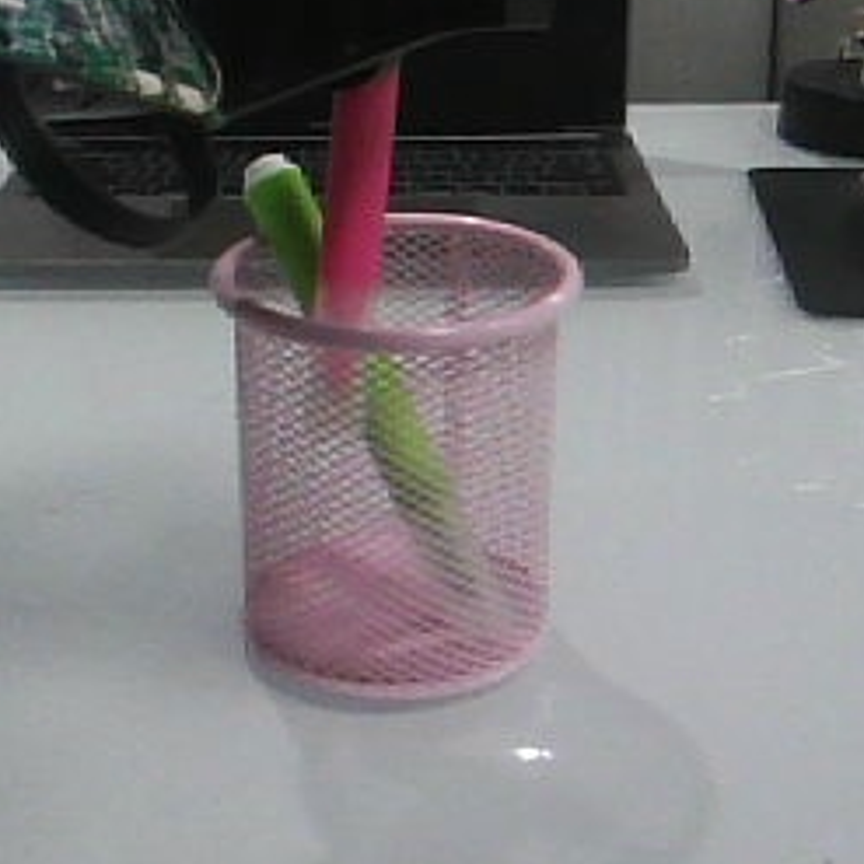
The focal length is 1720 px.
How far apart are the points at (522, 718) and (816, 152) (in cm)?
53.3
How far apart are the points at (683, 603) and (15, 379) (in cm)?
27.0
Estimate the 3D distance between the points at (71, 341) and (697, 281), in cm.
25.3
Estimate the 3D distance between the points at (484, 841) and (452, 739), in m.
0.039
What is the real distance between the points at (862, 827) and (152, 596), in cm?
20.1
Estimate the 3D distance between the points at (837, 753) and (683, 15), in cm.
80.4
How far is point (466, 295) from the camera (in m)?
0.458
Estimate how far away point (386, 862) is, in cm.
37.3
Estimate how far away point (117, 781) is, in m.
0.400
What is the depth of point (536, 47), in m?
0.874
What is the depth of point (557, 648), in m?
0.444
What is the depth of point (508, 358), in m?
0.388
